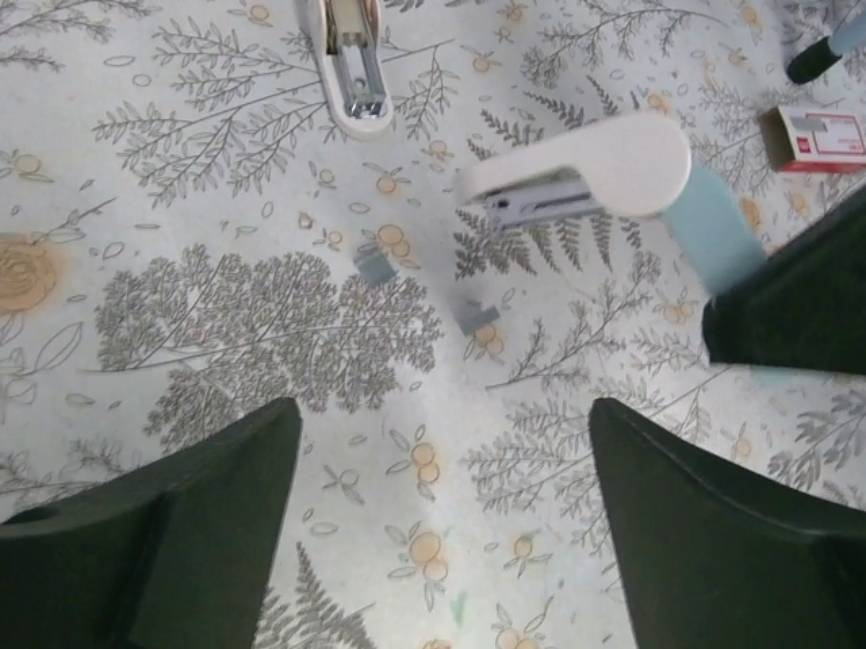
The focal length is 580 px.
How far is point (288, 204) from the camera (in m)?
0.245
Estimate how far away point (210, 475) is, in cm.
9.3
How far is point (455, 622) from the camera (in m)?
0.230
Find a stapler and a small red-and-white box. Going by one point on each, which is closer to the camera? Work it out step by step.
Stapler: at (351, 64), depth ~ 25.6 cm
Small red-and-white box: at (813, 135), depth ~ 34.4 cm
Comparison: 25.6 < 34.4
Answer: stapler
